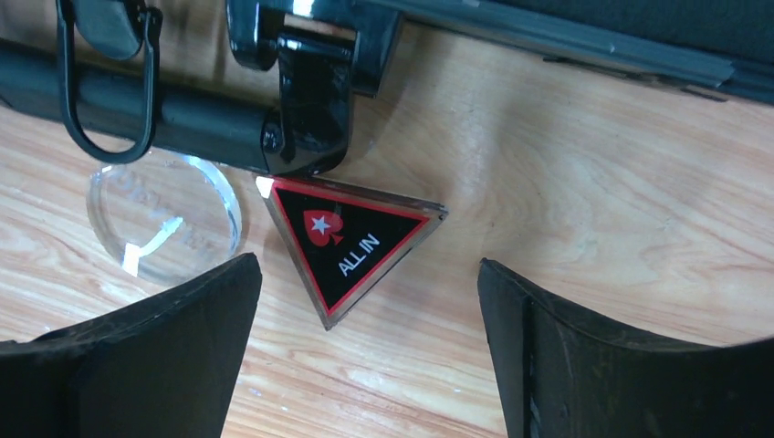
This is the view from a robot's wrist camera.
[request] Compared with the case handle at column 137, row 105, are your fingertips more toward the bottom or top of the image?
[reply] The fingertips are nearer the bottom of the image than the case handle at column 137, row 105.
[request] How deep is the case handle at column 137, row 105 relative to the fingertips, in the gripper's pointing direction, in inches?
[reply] Looks like 0.7 inches.
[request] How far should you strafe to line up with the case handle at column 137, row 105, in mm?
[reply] 67 millimeters left, approximately.
